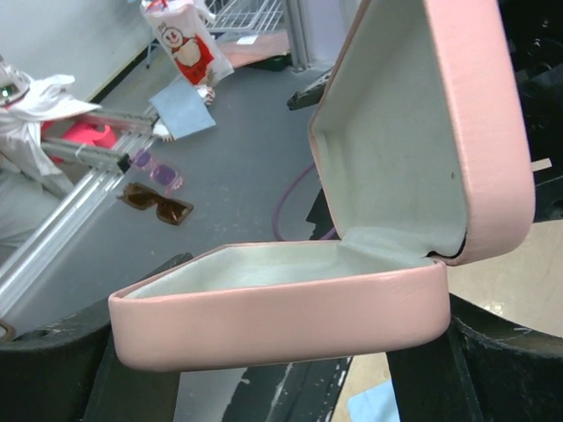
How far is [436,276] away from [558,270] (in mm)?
489

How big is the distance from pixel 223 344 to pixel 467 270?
47.8 centimetres

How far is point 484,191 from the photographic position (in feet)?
0.244

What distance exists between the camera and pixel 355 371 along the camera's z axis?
43.2 centimetres

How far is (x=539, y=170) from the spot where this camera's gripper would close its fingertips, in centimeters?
11.1

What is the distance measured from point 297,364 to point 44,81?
80.8 centimetres

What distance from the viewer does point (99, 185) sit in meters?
0.722

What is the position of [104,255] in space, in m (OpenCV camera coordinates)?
(-0.284, 0.071, 0.614)

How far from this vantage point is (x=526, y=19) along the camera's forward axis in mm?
159

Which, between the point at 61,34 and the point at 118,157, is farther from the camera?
the point at 61,34

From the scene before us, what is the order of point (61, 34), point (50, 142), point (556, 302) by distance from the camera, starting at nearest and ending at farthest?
point (556, 302) → point (50, 142) → point (61, 34)

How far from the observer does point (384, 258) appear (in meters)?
0.134

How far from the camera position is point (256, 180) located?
643 mm

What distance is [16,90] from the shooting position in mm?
809

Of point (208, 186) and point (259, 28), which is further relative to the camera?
point (259, 28)

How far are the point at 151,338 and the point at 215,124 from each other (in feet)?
2.358

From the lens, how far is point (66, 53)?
228.1 centimetres

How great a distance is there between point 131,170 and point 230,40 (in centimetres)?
38.4

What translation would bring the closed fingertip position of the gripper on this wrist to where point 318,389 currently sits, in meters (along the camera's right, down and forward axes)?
(0.041, 0.173, 0.278)

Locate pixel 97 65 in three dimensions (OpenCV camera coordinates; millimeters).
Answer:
(-1193, -942, 2493)

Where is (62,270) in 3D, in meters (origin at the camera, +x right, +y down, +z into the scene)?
(-0.353, 0.096, 0.616)

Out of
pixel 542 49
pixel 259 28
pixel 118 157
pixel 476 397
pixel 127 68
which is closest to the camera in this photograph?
pixel 476 397

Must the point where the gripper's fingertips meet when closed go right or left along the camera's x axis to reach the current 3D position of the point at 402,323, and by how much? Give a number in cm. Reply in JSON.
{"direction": "right", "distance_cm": 2.2}

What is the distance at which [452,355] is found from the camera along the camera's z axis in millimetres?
79

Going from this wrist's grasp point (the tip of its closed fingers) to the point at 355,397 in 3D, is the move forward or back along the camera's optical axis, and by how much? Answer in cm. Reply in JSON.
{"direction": "forward", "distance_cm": 26.7}

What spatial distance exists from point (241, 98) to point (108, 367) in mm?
774

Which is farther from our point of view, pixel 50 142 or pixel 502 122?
pixel 50 142
